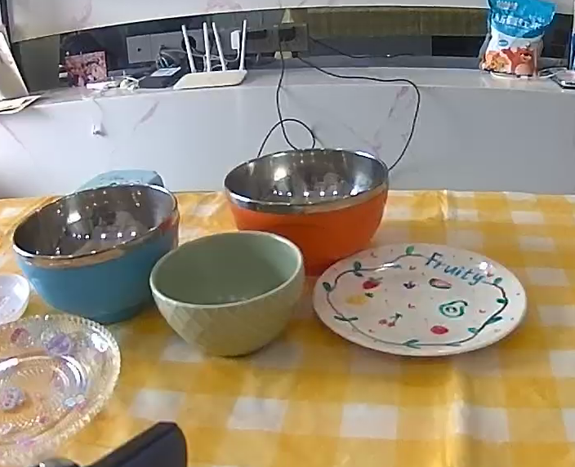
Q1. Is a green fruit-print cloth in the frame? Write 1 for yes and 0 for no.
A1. 0

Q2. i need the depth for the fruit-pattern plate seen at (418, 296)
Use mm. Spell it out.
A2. four hundred twenty-three millimetres

